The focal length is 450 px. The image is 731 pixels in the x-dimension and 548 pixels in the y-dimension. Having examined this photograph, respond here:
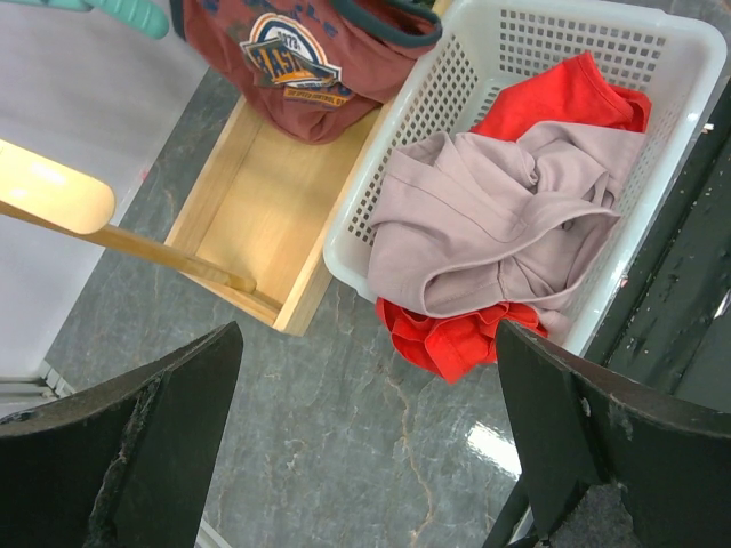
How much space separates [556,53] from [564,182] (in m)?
0.15

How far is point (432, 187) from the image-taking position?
0.41 meters

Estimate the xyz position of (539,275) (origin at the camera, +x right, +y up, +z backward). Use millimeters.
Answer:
(156, 0, -416)

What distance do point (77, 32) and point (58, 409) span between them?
0.71 meters

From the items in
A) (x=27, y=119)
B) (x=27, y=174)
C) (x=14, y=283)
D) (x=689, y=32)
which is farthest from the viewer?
(x=14, y=283)

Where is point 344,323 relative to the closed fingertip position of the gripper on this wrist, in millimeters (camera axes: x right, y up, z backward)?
(-33, -41, -407)

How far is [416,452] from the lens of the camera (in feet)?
1.62

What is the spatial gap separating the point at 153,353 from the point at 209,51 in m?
0.42

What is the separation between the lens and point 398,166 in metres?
0.44

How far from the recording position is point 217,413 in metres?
0.13

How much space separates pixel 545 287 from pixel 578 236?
0.232 feet

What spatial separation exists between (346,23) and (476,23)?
17.8 cm

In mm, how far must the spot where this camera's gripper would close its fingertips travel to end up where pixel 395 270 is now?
254

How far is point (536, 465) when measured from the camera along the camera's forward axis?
0.368 ft

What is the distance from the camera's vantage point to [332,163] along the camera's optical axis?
1.996 feet

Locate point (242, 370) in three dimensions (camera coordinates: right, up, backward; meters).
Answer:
(-0.172, -0.126, -0.593)

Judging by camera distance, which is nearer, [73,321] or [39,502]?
[39,502]

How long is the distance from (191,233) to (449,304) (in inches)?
16.90

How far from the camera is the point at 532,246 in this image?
1.381ft

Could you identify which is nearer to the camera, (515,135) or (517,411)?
(517,411)

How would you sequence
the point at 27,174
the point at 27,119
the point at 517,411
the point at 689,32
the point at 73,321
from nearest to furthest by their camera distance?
1. the point at 517,411
2. the point at 27,174
3. the point at 689,32
4. the point at 27,119
5. the point at 73,321

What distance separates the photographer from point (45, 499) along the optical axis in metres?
0.06

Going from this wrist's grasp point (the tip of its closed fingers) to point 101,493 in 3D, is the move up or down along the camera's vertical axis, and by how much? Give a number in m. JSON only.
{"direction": "down", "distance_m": 0.018}

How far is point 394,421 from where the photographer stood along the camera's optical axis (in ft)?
1.67

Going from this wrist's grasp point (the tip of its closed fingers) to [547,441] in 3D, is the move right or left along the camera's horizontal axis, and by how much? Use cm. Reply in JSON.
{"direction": "right", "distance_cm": 4.3}

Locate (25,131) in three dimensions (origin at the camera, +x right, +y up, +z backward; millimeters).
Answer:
(-466, 193, -594)
